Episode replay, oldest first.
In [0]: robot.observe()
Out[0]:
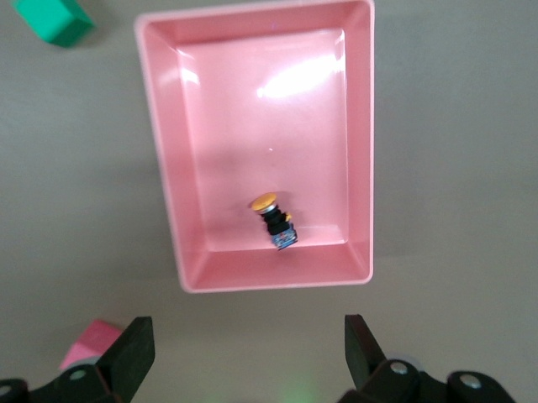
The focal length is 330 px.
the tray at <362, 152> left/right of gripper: Right
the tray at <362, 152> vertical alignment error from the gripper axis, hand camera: 9.3 cm up
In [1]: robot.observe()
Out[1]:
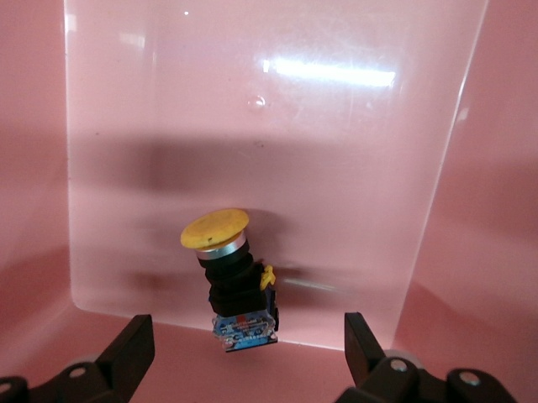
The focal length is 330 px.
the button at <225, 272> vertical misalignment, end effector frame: 2.0 cm up
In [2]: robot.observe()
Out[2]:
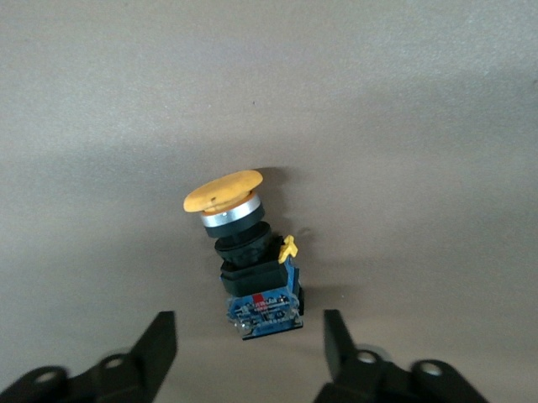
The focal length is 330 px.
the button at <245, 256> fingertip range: 4.3 cm
